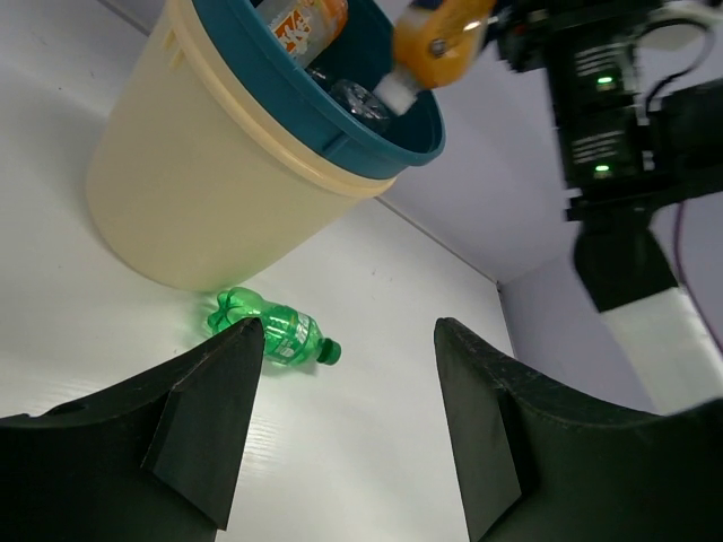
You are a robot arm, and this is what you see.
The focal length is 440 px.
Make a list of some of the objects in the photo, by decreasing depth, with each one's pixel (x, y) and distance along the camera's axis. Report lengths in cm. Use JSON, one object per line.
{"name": "green plastic bottle", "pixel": [293, 338], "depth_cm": 46.7}
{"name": "clear plastic bottle", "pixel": [362, 104], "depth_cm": 40.1}
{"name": "clear plastic bottle", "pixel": [305, 28], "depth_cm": 36.4}
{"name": "beige trash bin", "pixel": [191, 182], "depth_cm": 32.7}

